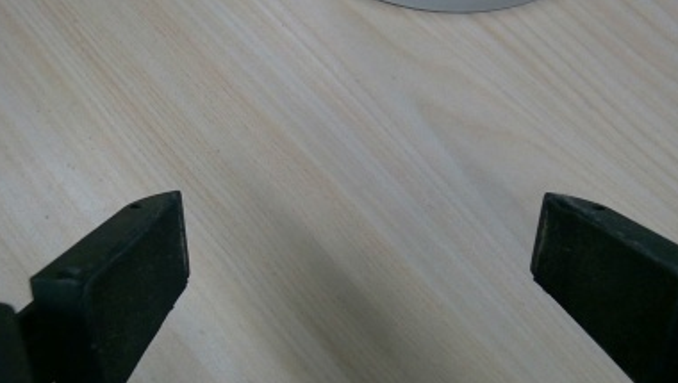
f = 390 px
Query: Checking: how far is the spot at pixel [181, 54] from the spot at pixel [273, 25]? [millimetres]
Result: 43mm
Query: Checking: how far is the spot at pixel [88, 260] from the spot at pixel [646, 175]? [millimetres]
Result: 204mm
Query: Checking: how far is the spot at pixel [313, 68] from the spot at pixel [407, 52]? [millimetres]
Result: 43mm
